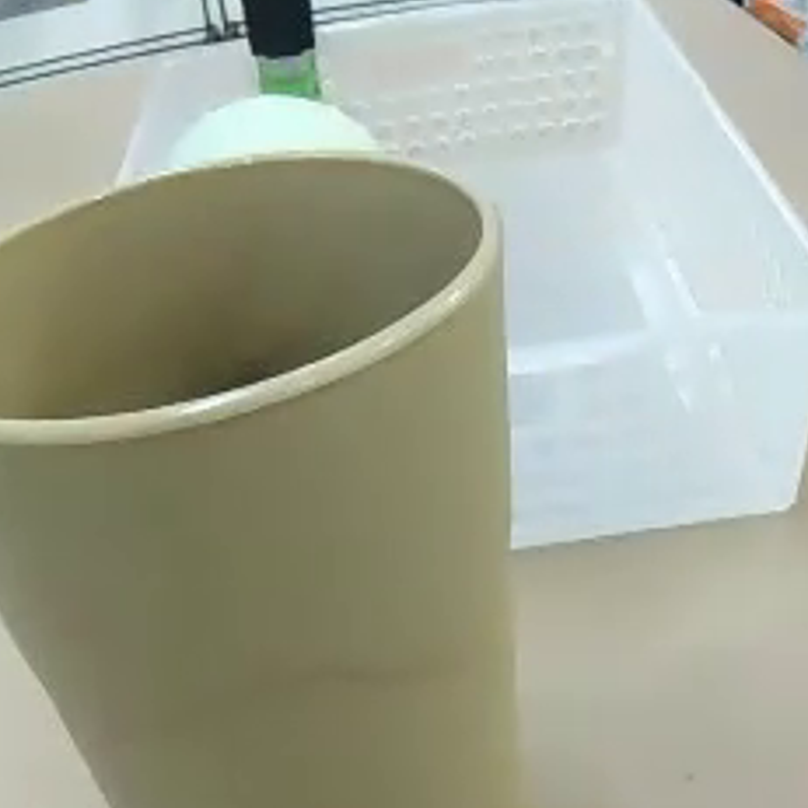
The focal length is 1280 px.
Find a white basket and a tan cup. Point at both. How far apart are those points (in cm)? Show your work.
White basket: pixel (533, 92), depth ≈ 53.9 cm
Tan cup: pixel (208, 407), depth ≈ 13.5 cm
Difference in the image plane ≈ 20.2 cm
Depth difference = 53.9 − 13.5 = 40.4 cm
Straight-line distance = √(difference in the image plane² + depth difference²) = √(20.2² + 40.4²) = 45.2 cm
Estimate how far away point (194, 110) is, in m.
0.52
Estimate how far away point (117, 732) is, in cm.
17.1
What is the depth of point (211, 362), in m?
0.21
